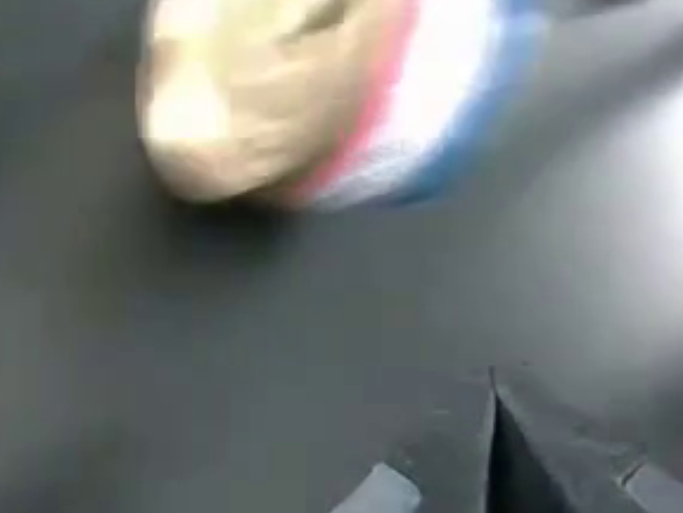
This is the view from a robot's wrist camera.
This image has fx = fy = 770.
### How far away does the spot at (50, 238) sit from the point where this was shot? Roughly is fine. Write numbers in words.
seven inches

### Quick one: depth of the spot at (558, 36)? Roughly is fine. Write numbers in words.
eleven inches

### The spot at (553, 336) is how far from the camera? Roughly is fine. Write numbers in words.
ten inches

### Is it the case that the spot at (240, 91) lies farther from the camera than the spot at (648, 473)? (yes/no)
yes

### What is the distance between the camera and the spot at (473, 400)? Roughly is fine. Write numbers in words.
four inches

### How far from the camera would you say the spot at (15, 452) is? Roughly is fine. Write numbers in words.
six inches

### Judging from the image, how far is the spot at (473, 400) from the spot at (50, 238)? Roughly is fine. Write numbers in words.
five inches

